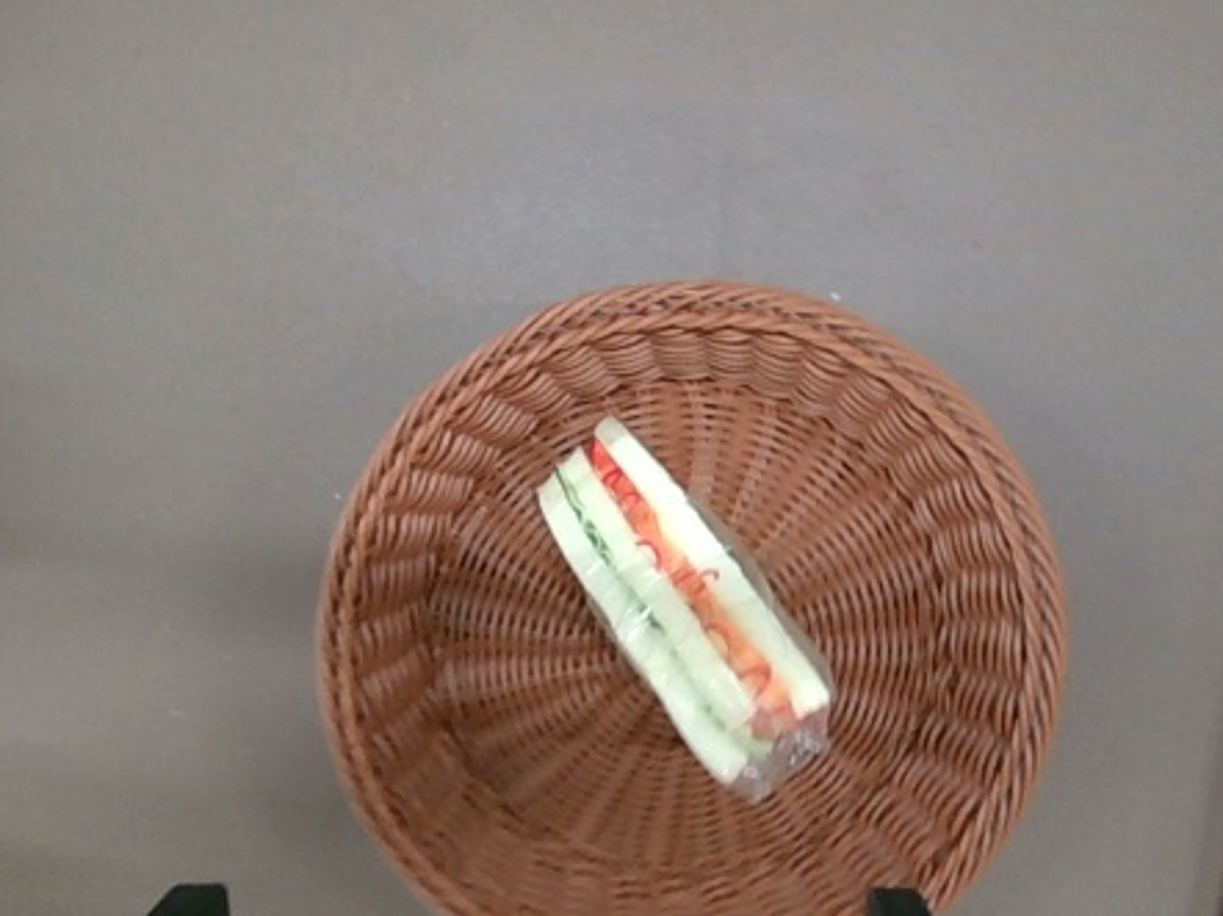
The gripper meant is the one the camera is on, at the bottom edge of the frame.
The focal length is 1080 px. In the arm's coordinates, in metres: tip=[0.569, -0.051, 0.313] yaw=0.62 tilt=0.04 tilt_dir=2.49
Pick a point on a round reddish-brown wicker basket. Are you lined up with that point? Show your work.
Round reddish-brown wicker basket: pixel (521, 773)
Where the gripper would land: (605, 623)
Gap right in the picture ~ -0.041 m
Gap up in the picture ~ -0.081 m
Picture right, in the arm's axes = (cos(yaw), sin(yaw)) = (cos(0.62), sin(0.62)) = (0.814, 0.581)
Picture up, in the arm's axes = (-sin(yaw), cos(yaw)) = (-0.581, 0.814)
Move = gap right * picture right + gap up * picture up = -0.041 * (0.814, 0.581) + (-0.081) * (-0.581, 0.814) = (0.014, -0.090) m
Goal = tip + move = (0.569, -0.051) + (0.014, -0.090) = (0.583, -0.141) m
Length of the move = sqrt(0.014**2 + (-0.090)**2) = 0.091 m
Lined up (within 0.02 m)? 0.091 >= 0.02, so no
